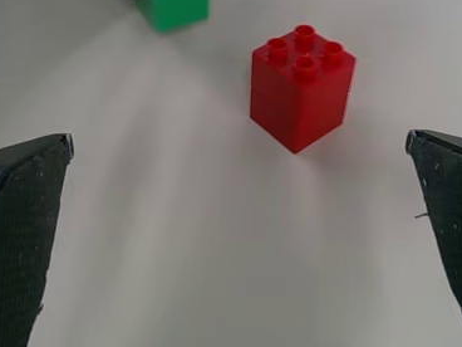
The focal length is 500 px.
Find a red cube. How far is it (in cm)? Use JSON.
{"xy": [303, 72], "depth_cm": 18.9}
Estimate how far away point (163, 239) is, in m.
0.182
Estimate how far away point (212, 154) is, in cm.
21.3
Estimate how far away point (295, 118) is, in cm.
20.0
